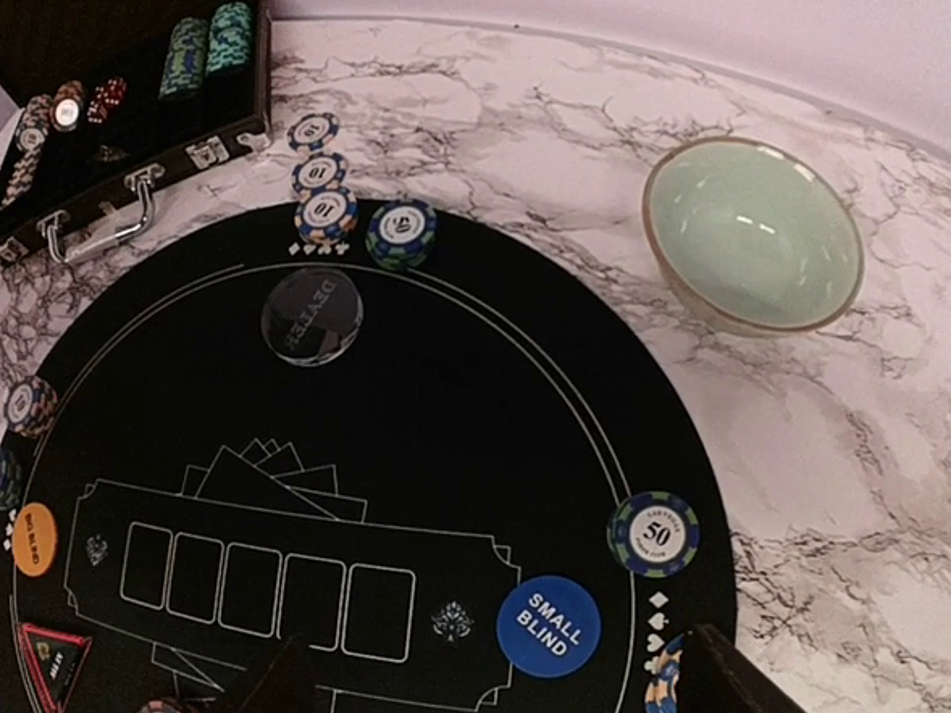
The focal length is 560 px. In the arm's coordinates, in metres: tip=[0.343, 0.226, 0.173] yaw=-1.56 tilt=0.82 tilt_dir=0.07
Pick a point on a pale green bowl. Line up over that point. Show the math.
Pale green bowl: pixel (754, 241)
Where the gripper would land: (516, 617)
Offset right in the image ≈ 0.138 m
Offset up in the image ≈ 0.188 m
Image right, in the arm's axes = (cos(yaw), sin(yaw)) = (cos(-1.56), sin(-1.56)) = (0.011, -1.000)
Image up, in the arm's axes = (-sin(yaw), cos(yaw)) = (1.000, 0.011)
Move = offset right × image right + offset up × image up = 0.138 × (0.011, -1.000) + 0.188 × (1.000, 0.011) = (0.190, -0.136) m
New position = tip + move = (0.343, 0.226) + (0.190, -0.136) = (0.533, 0.090) m
Length of the move = √(0.190² + (-0.136)²) = 0.234 m
Lined up to begin with (within 0.02 m)? 0.234 ≥ 0.02, so no
